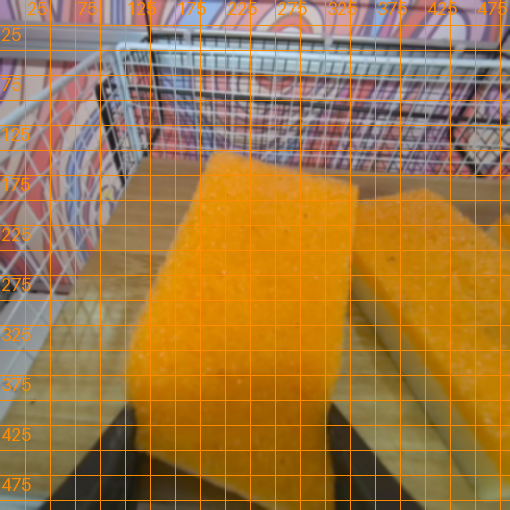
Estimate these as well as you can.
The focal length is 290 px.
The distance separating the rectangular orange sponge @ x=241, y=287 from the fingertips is 1.6 inches.
